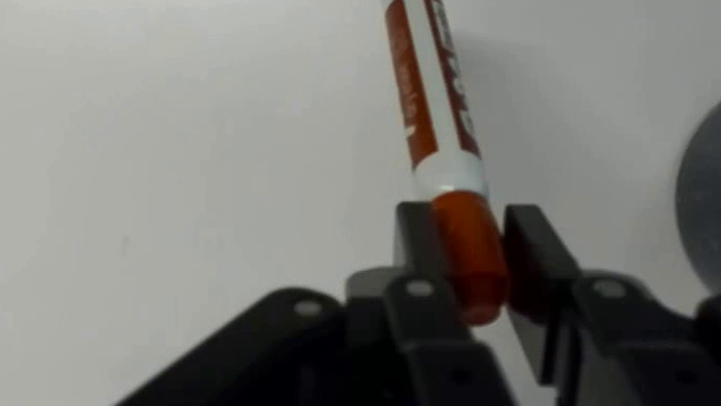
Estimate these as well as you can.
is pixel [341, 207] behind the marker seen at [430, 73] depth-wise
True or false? True.
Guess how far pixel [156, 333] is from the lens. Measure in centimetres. It's about 30.1 centimetres away.
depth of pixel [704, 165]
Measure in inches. 10.2 inches from the camera.
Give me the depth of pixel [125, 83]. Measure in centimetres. Looks like 29.1 centimetres.
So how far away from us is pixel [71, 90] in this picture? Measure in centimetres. Approximately 29.3 centimetres.
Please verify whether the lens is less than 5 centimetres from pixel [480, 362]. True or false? False.
